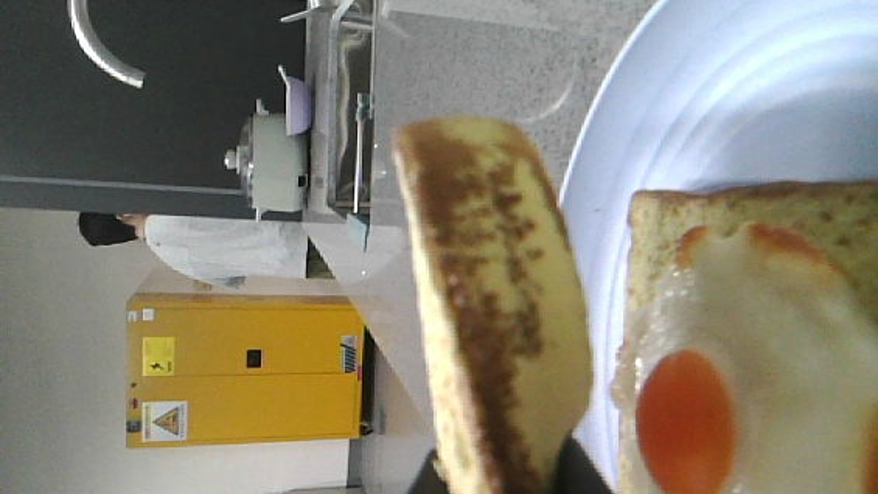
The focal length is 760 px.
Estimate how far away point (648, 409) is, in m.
0.207
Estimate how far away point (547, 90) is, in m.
0.383
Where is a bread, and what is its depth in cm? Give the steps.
Location: (494, 271)
Endpoints: (426, 357), (586, 334)
Size in the image = √((586 - 426)² + (357 - 334)²) = 162 px
True size ≈ 2.0 cm
Depth = focal length · true size / size in the image = 760 · 2.0 / 162 = 9.4 cm
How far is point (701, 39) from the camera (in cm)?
21.3
